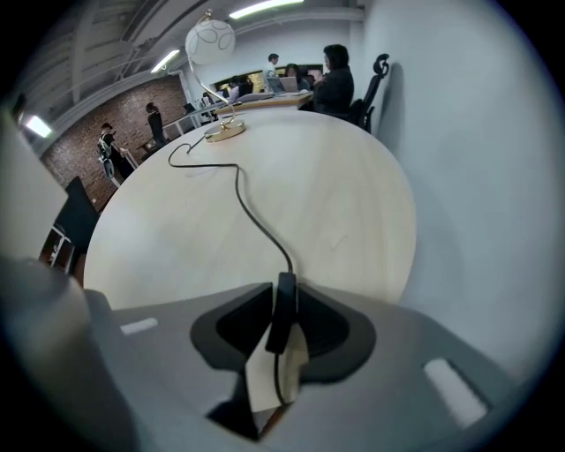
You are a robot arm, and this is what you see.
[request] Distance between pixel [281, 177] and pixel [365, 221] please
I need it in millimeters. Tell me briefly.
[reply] roughly 152 mm
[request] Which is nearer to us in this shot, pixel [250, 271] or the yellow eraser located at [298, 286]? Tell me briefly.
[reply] This photo doesn't show any yellow eraser.
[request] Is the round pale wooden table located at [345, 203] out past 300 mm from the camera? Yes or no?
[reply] no
